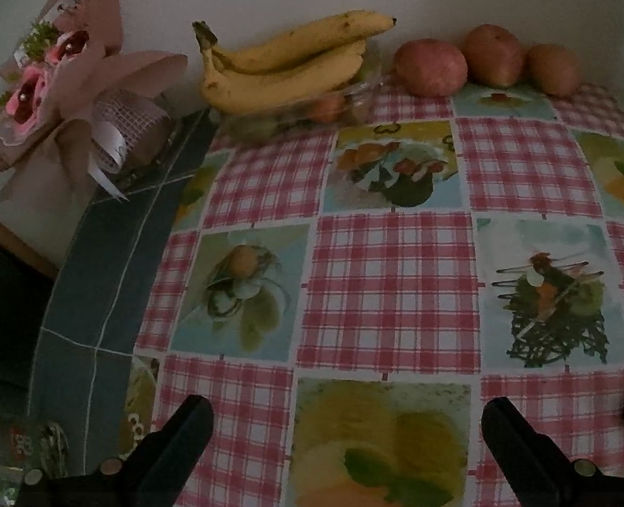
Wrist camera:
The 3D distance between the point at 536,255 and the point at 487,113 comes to 17.3 cm.
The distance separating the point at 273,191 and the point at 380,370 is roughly 19.1 cm.
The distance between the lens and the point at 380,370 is 19.4 cm.
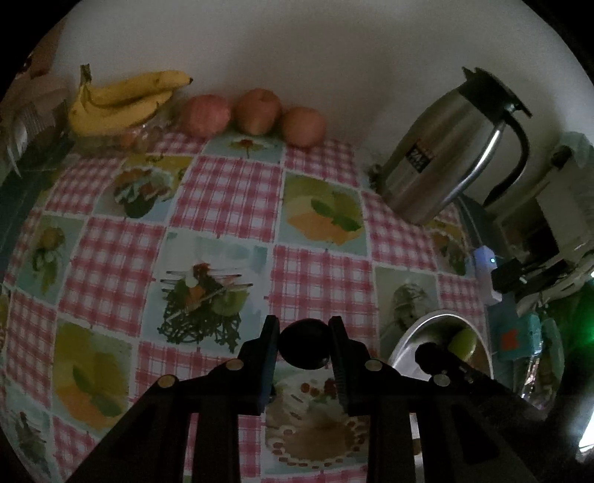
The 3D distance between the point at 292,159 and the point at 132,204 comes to 23.4 cm.
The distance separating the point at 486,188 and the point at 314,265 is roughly 56.0 cm.
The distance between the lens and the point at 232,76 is 26.9 cm.
